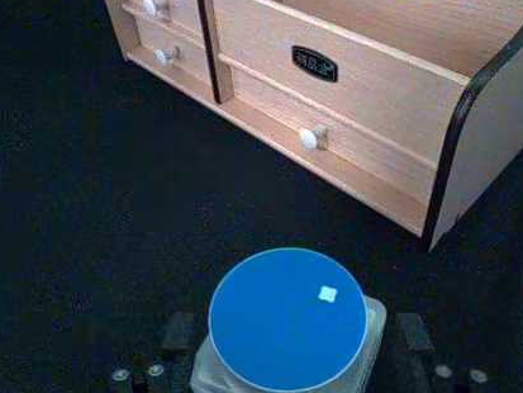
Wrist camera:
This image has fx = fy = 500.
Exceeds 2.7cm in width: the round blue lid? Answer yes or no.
yes

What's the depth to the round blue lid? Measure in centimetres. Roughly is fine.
roughly 17cm

